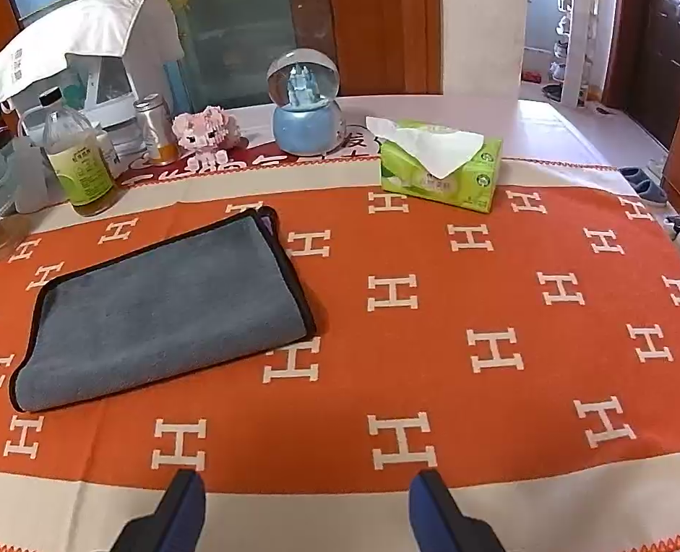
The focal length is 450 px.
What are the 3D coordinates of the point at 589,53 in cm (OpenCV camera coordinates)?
(175.7, -166.5, 249.9)

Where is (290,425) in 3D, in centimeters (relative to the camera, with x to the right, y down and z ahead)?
(-3.8, 11.4, 32.4)

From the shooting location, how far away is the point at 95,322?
405mm

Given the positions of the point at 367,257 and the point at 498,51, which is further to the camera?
the point at 498,51

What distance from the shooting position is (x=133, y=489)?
0.940ft

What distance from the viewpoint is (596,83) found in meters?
2.690

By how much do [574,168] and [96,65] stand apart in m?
0.749

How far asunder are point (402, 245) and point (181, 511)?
0.400m

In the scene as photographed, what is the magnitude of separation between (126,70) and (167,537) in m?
0.721

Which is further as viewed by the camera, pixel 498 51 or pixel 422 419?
pixel 498 51

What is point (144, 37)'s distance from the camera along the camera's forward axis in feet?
2.026

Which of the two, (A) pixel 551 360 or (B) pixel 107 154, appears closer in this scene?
(A) pixel 551 360

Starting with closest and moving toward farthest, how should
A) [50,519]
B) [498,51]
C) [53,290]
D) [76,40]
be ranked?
1. [50,519]
2. [53,290]
3. [76,40]
4. [498,51]

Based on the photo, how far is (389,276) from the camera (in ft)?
1.423

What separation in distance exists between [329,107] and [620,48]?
3090 millimetres

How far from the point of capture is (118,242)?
51.9 cm

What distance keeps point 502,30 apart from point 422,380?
700mm

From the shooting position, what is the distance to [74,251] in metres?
0.520

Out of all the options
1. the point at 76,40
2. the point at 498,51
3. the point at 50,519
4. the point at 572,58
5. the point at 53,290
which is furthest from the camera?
the point at 572,58

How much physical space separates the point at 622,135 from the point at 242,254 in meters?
2.917

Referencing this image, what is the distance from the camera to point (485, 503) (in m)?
0.269

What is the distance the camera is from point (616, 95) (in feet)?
8.726

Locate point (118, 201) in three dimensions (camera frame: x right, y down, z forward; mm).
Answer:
(-321, -122, 592)
